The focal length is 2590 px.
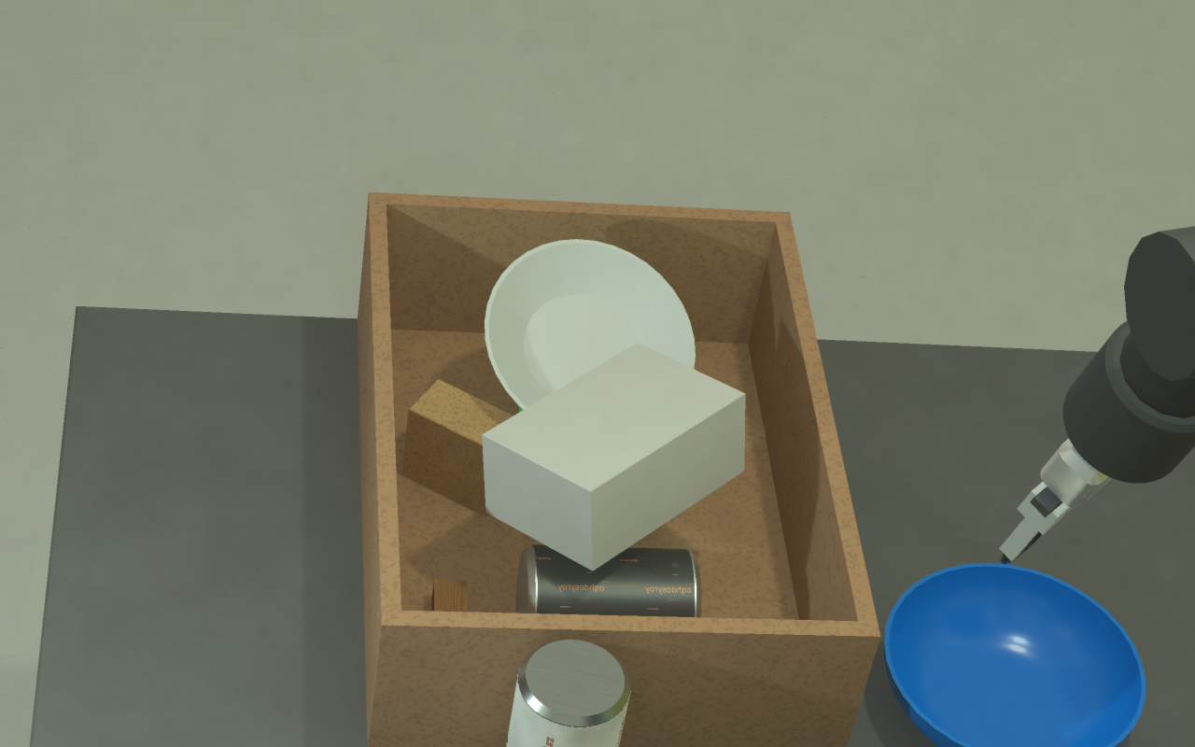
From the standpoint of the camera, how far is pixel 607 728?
1.490 metres

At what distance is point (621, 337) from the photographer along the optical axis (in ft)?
5.809

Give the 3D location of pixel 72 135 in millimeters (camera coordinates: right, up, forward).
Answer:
(-606, 274, 2985)

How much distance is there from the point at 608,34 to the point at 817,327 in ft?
1.882

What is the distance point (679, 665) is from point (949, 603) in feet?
0.794

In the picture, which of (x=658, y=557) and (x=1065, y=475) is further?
(x=658, y=557)

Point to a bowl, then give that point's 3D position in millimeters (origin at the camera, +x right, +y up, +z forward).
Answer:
(1011, 661), at (274, -191, 1713)

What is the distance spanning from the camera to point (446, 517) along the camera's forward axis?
5.726ft

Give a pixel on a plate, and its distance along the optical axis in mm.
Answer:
(578, 316), 1767 mm

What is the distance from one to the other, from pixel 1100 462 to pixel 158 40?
2.075 m

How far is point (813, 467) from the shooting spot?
169.4 cm

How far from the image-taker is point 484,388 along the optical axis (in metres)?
1.843

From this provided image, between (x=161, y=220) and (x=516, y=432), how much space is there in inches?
53.94

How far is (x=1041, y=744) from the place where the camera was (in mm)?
1664

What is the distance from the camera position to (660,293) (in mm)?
1774

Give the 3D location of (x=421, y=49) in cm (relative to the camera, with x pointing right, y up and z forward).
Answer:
(-21.7, 40.1, 319.7)

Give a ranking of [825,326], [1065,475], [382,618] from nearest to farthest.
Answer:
[1065,475], [382,618], [825,326]

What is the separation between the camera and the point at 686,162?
10.162 ft

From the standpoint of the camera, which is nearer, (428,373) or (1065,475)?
(1065,475)
